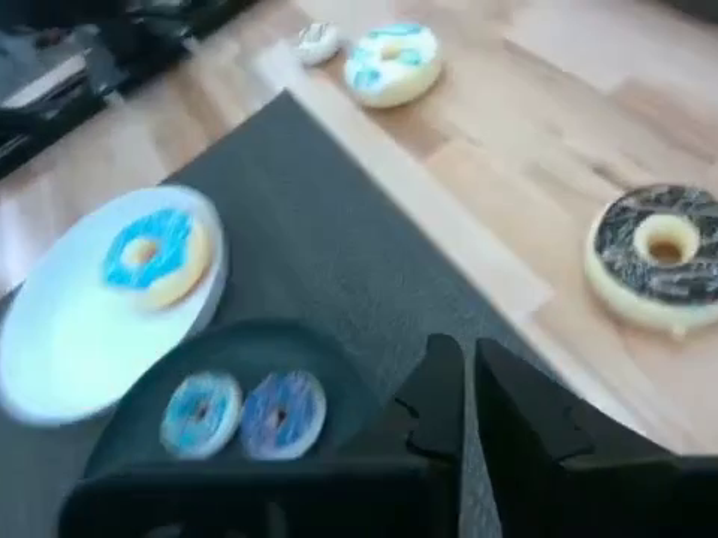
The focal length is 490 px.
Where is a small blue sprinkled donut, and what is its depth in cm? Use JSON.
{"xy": [157, 254], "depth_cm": 35.2}
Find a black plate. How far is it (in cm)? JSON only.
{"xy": [250, 348], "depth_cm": 30.9}
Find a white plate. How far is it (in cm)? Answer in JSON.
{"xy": [81, 342], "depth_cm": 37.1}
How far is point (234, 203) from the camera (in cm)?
40.6
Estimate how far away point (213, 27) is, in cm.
57.0
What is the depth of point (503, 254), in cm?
30.6
